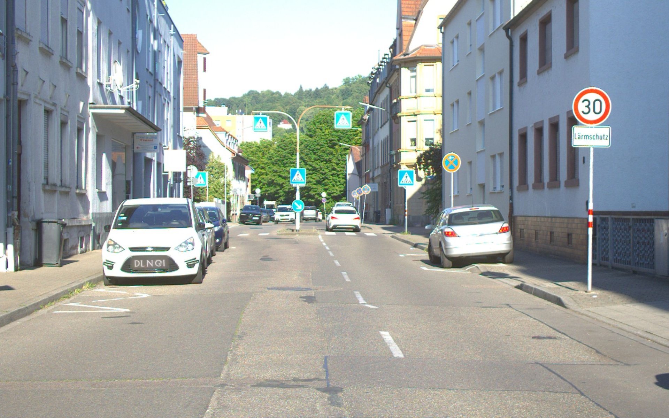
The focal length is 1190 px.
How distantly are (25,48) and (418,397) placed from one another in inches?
689

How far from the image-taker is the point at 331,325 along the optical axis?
14430 millimetres

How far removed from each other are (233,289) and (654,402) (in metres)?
11.9

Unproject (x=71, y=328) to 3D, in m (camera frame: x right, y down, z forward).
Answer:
(-3.15, 1.48, 14.39)

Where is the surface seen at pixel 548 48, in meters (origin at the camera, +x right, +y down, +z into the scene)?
(6.03, -4.31, 33.27)

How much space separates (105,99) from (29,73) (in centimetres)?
936

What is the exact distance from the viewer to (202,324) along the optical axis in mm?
14523

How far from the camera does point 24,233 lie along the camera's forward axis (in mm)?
24405

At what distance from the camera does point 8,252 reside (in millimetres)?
23791

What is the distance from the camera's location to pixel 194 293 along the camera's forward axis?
1974 centimetres

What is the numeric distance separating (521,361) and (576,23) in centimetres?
1954

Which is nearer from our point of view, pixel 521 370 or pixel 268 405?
pixel 268 405

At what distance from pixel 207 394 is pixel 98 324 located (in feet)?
20.1

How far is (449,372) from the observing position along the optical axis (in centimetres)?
1055

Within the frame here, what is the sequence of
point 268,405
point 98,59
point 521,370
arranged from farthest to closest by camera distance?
1. point 98,59
2. point 521,370
3. point 268,405

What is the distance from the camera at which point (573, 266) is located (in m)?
27.2

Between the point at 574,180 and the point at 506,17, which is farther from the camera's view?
the point at 506,17

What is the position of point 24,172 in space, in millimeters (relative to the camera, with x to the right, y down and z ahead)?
(-6293, -652, 24444)

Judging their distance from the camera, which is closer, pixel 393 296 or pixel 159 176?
pixel 393 296

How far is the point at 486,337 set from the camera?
13818 millimetres

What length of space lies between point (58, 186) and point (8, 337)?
14881 millimetres

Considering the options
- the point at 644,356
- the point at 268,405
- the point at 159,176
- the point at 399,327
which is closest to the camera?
the point at 268,405

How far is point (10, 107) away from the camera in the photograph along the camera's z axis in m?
23.7
